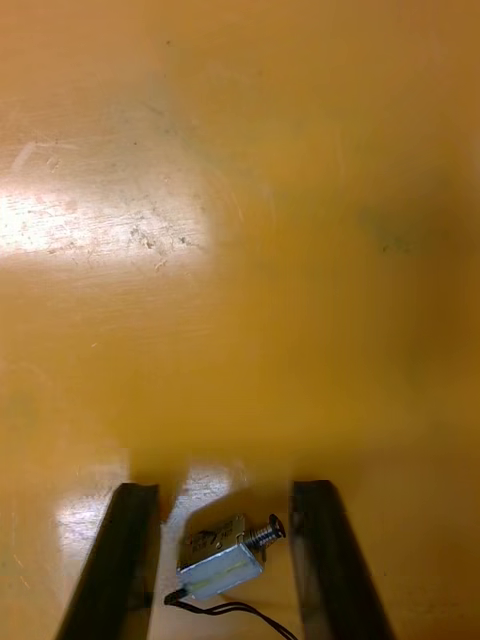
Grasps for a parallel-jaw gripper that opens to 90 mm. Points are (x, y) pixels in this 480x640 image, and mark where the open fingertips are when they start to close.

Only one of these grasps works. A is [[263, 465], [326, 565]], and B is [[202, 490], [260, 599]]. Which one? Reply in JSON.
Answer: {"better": "B", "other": "slips"}

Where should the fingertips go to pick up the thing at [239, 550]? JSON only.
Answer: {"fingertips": [[186, 500], [249, 598]]}

